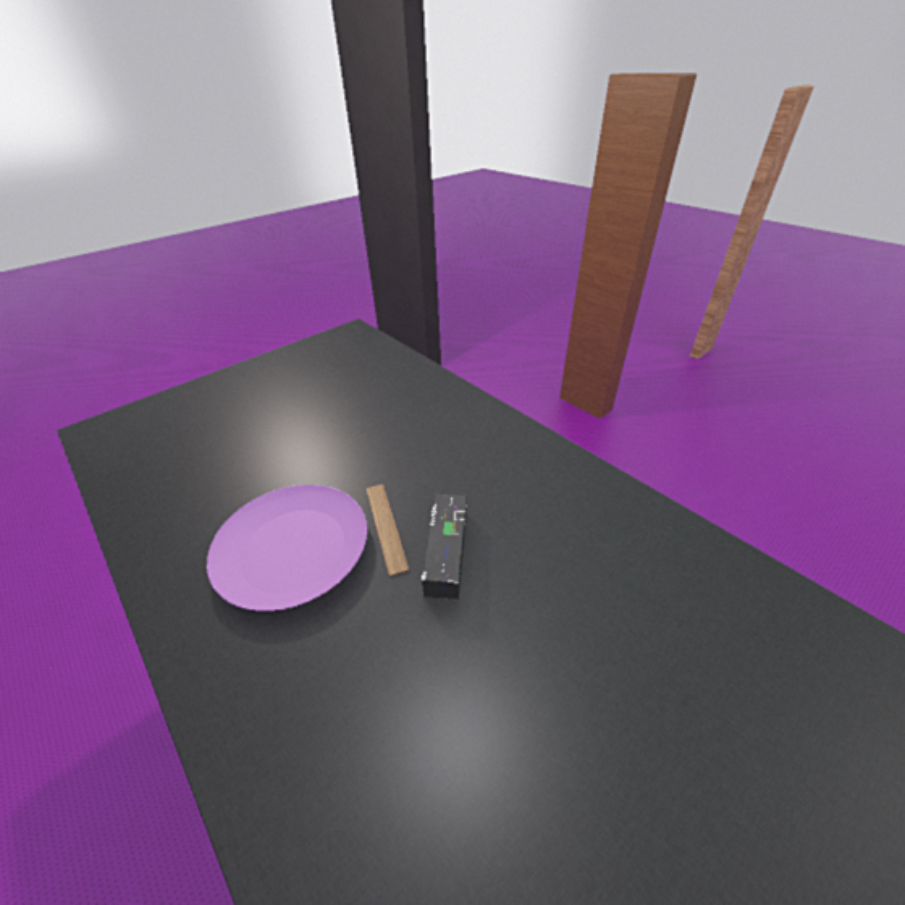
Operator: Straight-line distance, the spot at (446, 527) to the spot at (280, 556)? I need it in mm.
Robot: 247
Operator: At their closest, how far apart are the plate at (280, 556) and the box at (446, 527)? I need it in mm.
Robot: 92
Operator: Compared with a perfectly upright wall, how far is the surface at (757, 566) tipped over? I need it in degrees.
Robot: 90
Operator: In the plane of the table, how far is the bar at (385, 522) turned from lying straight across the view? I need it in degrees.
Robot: 72
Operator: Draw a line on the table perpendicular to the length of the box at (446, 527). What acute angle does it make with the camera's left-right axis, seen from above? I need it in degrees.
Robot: 7
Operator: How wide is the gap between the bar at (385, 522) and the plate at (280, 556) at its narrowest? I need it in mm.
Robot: 23
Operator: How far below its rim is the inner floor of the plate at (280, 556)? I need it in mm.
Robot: 21
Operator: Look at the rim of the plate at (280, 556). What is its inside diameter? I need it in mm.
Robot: 221
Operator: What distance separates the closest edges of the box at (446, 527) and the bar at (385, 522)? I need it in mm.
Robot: 26
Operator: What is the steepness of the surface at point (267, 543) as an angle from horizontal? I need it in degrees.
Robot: 0
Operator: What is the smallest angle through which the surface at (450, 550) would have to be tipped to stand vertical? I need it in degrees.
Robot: 90
